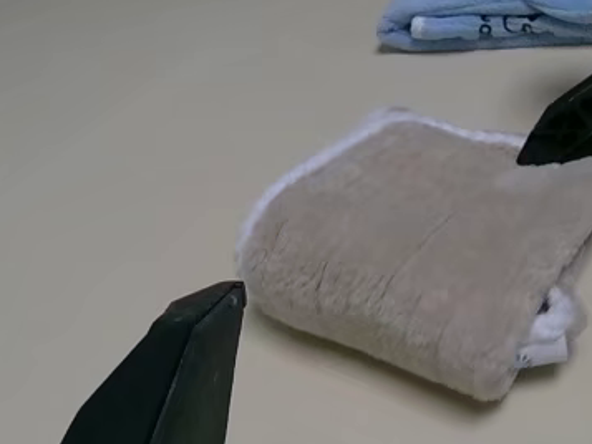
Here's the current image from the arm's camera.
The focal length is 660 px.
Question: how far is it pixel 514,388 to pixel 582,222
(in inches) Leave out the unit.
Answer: 2.8

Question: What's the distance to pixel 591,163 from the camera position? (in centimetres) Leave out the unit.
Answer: 26.9

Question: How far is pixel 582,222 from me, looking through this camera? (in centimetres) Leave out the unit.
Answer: 24.3

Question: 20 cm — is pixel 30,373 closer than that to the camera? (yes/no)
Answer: No

